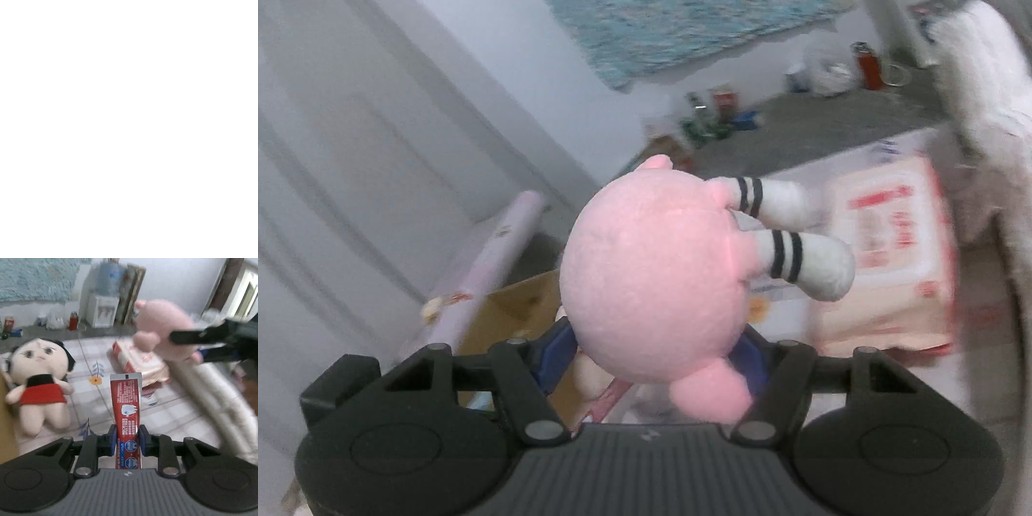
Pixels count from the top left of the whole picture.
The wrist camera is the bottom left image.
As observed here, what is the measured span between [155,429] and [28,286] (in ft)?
5.634

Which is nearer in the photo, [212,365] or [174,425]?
[174,425]

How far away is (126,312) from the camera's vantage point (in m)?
1.665

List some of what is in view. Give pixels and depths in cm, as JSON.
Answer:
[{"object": "pink plush", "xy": [165, 331], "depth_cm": 18.8}, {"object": "red dress", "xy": [40, 378], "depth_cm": 24.7}, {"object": "white blanket roll", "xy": [215, 397], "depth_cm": 38.4}, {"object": "red toothpaste tube", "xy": [127, 405], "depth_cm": 13.6}]

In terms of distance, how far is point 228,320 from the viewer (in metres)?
0.142

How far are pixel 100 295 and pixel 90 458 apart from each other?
1.683 m

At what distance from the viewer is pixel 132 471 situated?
0.060 meters

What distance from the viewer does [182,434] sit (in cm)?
34.1

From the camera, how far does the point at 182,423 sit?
371mm

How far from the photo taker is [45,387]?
24.8 centimetres

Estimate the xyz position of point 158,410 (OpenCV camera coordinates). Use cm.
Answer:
(7.9, 6.2, 38.8)

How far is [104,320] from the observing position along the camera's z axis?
5.209ft

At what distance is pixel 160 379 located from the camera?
1.358ft

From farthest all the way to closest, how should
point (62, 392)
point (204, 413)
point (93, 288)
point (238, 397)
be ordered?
point (93, 288) > point (204, 413) > point (238, 397) > point (62, 392)

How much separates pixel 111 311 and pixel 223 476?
1.749m

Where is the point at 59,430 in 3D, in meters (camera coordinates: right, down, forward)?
(-0.143, 0.088, 0.272)

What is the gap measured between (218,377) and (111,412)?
1.143ft

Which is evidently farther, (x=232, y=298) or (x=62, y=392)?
(x=232, y=298)
